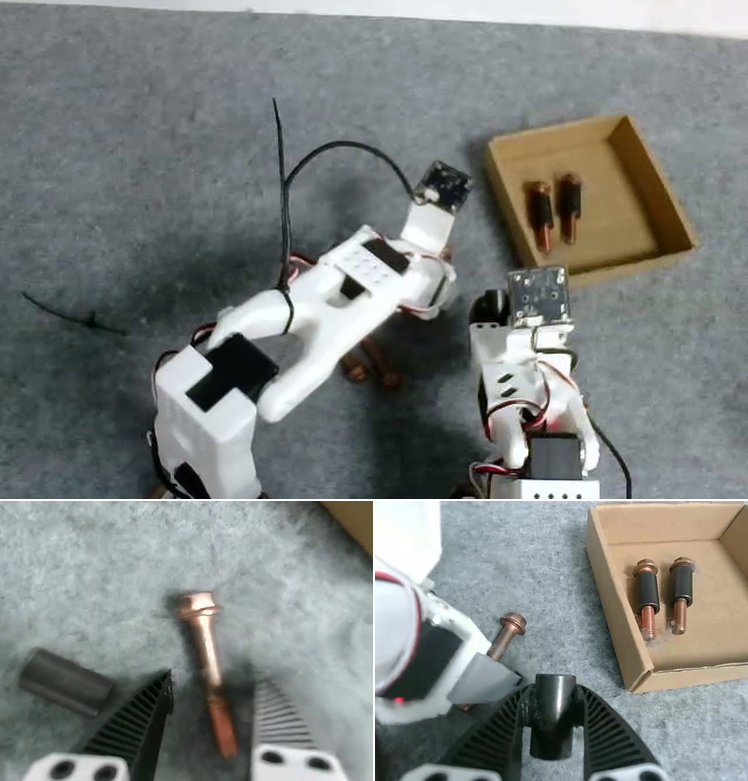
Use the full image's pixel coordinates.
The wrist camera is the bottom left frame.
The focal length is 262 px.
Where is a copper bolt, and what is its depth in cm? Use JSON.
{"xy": [205, 659], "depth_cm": 11.3}
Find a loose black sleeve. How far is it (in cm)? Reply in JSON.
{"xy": [65, 682], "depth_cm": 10.6}
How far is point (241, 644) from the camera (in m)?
0.119
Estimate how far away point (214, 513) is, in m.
0.117
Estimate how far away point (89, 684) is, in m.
0.106
